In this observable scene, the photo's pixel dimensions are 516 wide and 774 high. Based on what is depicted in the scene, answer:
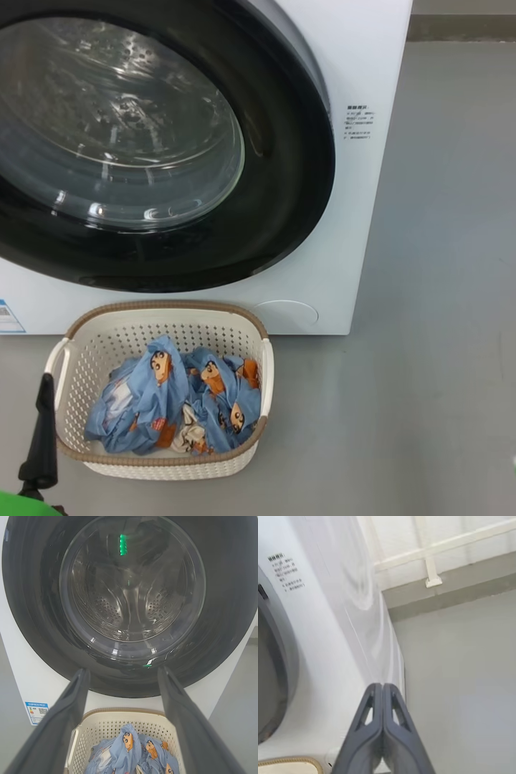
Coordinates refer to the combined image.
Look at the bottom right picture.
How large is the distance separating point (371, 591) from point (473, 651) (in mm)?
418

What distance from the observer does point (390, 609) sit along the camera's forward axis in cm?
112.9

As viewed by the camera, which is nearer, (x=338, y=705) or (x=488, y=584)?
(x=338, y=705)

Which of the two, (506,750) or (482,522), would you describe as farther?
(482,522)

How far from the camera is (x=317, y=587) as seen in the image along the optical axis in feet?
1.157

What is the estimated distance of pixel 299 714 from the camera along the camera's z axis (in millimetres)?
467

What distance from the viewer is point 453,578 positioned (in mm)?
1173

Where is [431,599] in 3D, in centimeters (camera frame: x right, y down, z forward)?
(18.3, -18.6, 110.5)

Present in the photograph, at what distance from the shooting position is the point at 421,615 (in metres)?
1.145

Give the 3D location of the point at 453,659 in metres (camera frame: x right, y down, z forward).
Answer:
(0.209, 0.046, 0.836)

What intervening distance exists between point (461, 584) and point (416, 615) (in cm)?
21.9

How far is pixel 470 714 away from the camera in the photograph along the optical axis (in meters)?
0.647

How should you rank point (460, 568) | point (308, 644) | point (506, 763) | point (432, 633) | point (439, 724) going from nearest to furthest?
point (308, 644)
point (506, 763)
point (439, 724)
point (432, 633)
point (460, 568)

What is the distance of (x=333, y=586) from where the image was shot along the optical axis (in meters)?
0.393

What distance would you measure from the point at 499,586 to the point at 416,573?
1.184 ft

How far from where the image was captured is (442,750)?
1.925ft

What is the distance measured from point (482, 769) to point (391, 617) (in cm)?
74.3
